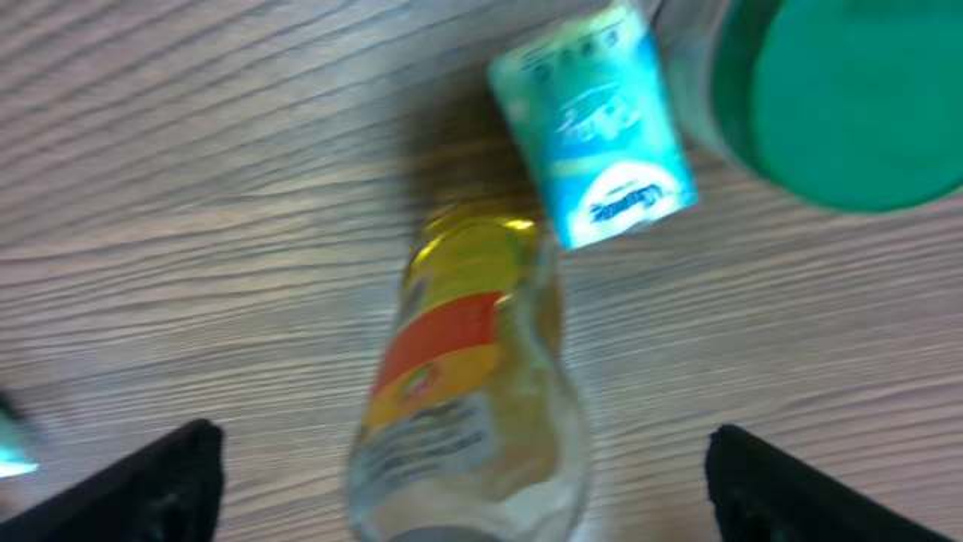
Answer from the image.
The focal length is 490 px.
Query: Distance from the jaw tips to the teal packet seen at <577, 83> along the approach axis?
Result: The teal packet seen at <577, 83> is 9.6 centimetres ahead.
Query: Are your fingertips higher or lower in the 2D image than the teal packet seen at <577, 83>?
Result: The fingertips are lower in the 2D image.
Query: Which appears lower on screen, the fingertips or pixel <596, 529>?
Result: In the picture, pixel <596, 529> appears lower than the fingertips.
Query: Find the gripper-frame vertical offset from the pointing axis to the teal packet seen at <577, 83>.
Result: Moving 6.0 centimetres up aligns it.
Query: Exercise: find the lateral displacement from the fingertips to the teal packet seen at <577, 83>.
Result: 3.2 centimetres right.
